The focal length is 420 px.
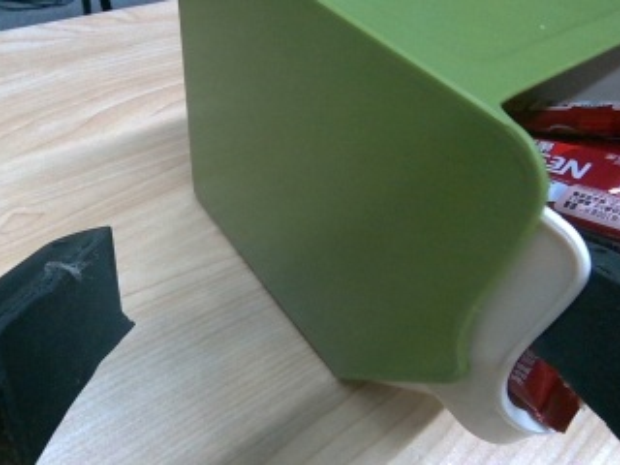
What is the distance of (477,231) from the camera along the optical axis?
0.283 feet

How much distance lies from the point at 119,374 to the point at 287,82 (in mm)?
127

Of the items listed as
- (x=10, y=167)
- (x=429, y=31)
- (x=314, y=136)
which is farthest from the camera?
(x=10, y=167)

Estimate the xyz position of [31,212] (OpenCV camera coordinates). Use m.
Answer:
(-0.139, -0.010, 0.199)

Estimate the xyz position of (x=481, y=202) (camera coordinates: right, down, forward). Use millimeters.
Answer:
(33, -6, 83)

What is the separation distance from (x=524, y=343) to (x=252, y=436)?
10.9cm

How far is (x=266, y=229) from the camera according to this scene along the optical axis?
164mm

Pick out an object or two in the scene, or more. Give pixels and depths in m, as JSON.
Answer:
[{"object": "white tray", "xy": [547, 320], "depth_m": 0.078}, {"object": "green lid", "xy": [353, 183], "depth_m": 0.111}]

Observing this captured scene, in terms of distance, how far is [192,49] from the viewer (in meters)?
0.153

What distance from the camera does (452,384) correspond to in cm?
11.8

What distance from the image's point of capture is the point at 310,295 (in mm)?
158

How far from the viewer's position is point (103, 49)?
292 mm

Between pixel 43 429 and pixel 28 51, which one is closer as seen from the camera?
pixel 43 429

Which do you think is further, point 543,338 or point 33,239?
point 33,239

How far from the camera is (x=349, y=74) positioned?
97 millimetres

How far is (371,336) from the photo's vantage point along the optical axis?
0.445 feet

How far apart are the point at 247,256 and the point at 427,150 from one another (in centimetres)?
12.2
